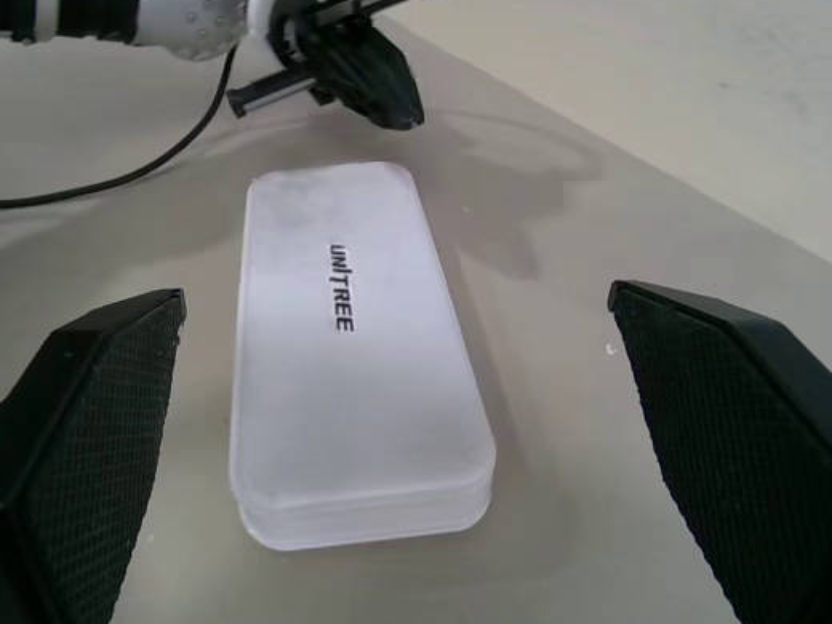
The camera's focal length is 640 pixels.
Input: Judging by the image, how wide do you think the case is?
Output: 3.3 inches
